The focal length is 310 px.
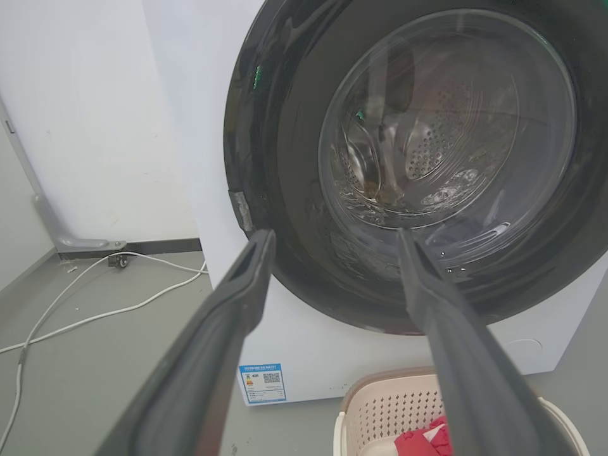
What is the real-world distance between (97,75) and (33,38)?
168 millimetres

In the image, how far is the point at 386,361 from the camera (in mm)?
545

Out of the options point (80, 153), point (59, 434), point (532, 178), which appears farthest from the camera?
point (80, 153)

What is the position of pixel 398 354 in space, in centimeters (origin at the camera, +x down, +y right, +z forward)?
(22.3, 16.5, 53.4)

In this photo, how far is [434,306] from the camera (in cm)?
6.8

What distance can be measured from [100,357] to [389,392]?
0.715 m

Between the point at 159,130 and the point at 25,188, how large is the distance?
0.474 meters

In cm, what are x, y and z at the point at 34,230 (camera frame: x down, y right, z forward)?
(0.9, -87.3, 108.0)

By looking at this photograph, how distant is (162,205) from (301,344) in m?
0.810

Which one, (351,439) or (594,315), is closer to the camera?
(351,439)

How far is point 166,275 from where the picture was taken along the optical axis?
1092mm

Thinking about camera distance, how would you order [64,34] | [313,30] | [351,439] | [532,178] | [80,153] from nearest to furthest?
[313,30] → [532,178] → [351,439] → [64,34] → [80,153]

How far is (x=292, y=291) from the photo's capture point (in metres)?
0.420

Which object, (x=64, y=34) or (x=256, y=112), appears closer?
(x=256, y=112)

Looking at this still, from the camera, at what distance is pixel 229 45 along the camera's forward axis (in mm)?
307

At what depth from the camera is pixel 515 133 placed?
1.204 ft

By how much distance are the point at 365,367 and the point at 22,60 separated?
3.816 feet

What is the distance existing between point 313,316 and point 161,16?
0.418 metres

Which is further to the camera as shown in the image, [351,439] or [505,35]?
[351,439]

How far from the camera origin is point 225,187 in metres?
0.380

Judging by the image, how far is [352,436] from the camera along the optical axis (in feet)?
1.575

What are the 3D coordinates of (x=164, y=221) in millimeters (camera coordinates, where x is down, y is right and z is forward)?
(-23, -485, 1150)

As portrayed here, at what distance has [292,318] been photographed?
49.1 centimetres
